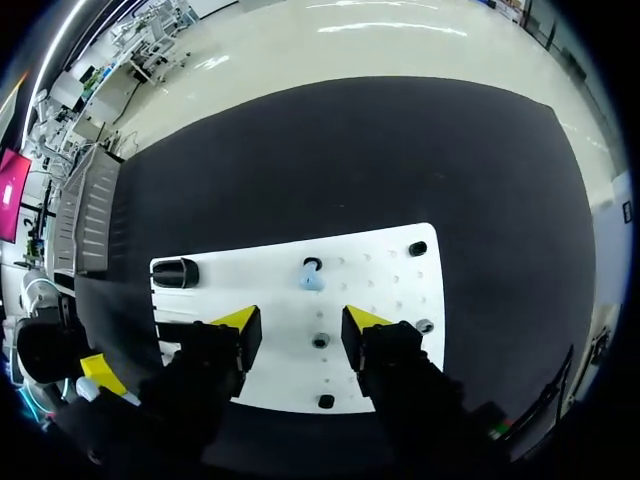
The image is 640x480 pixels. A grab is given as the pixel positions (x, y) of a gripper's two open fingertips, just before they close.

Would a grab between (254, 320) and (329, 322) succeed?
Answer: No

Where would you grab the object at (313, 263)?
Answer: [[294, 277], [338, 267]]

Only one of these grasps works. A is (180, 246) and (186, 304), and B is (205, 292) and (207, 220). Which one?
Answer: A

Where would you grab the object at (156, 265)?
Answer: [[180, 249], [182, 298]]

